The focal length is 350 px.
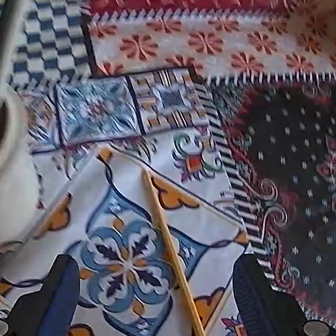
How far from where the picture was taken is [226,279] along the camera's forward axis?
243 millimetres

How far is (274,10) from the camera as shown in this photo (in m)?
0.380

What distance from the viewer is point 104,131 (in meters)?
0.280

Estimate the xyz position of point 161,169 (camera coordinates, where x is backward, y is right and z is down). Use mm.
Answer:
(-276, -5, 1)

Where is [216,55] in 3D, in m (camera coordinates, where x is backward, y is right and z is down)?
(-0.347, 0.050, -0.118)

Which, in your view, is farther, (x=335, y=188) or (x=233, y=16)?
(x=233, y=16)

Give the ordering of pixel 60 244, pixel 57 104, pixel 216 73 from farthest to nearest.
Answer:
pixel 216 73 > pixel 57 104 > pixel 60 244

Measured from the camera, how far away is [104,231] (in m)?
0.244

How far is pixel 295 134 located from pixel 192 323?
200mm

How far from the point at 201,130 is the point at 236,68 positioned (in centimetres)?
9.3

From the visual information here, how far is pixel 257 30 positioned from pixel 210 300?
312 millimetres

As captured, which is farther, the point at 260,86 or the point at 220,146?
the point at 260,86

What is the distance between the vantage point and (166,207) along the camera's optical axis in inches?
10.28

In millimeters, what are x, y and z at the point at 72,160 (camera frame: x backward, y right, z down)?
(-264, -75, -6)

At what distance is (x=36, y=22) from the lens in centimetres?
31.7

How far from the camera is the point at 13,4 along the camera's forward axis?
150 millimetres

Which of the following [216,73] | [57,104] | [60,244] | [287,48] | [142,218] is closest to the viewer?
[60,244]

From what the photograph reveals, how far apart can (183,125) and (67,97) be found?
10.4 centimetres

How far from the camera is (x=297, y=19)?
40.1 cm

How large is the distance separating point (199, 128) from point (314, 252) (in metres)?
0.146

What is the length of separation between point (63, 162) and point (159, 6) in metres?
0.201

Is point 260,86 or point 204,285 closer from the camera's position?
point 204,285

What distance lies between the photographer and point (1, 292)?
207mm
